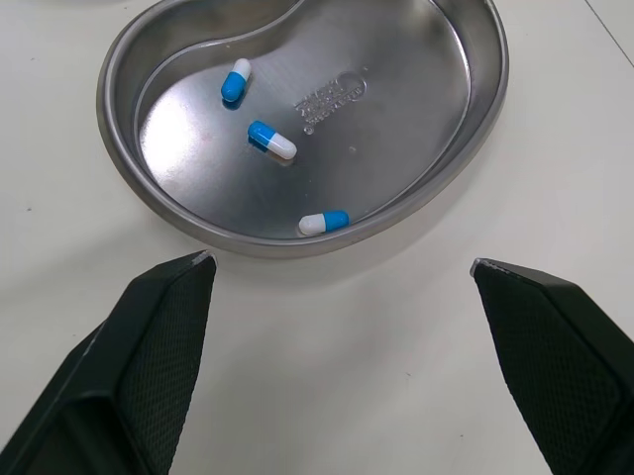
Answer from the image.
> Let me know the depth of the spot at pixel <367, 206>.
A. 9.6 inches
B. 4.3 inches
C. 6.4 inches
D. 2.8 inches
C
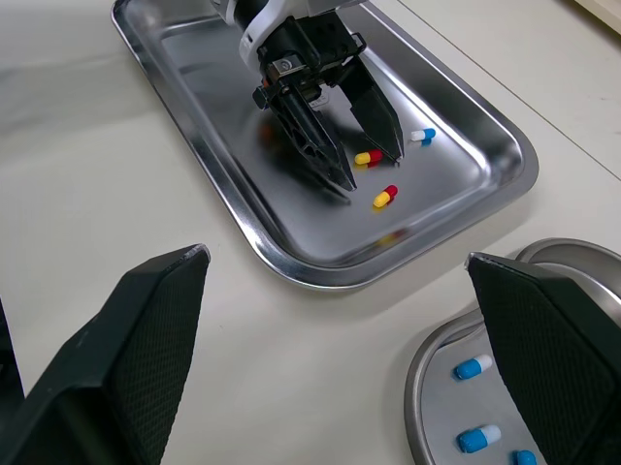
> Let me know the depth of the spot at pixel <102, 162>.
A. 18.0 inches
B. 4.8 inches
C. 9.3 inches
C
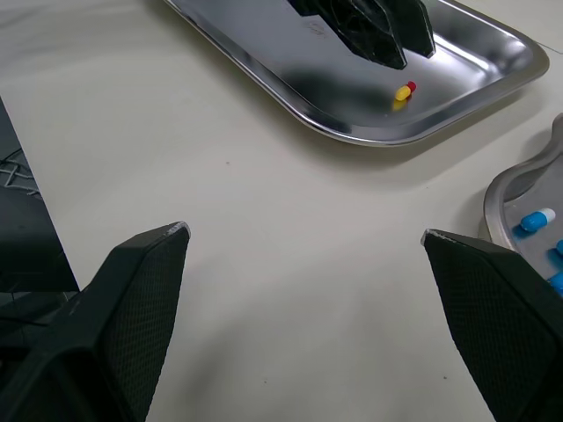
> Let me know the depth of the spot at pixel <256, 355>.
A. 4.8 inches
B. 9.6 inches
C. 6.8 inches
A
